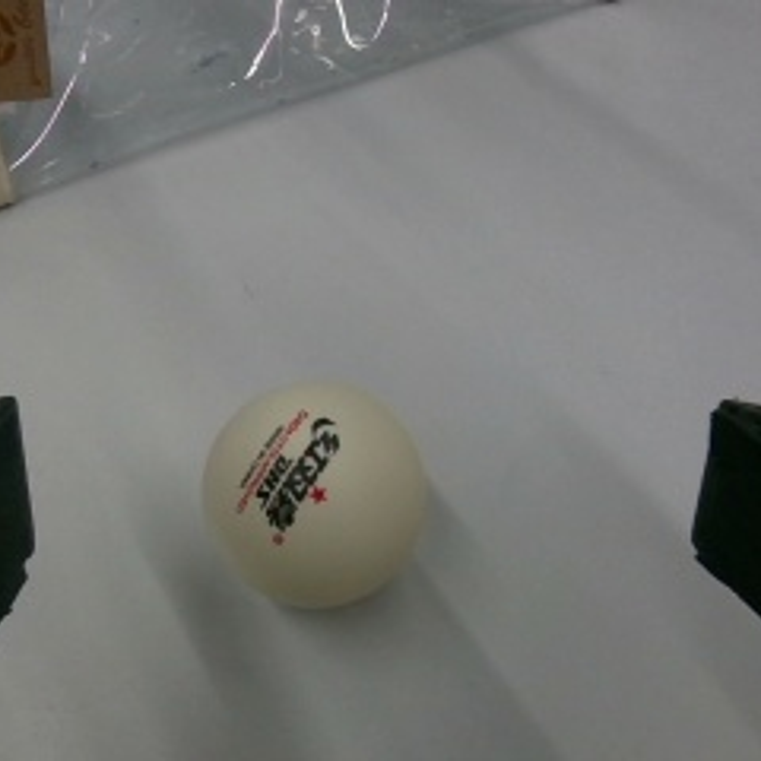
Operator: Which 3D move takes the small brown label near (7, 71) to the white ping-pong ball near (315, 477), stated as camera left/right, up/down and forward/back distances? I need it in metres. Count right and up and forward as positive. Format: JSON
Robot: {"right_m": 0.080, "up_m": -0.096, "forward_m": -0.077}
Operator: Would a finger opening of 0.02 m be wide enough for the white ping-pong ball? Format: JSON
Robot: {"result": false}
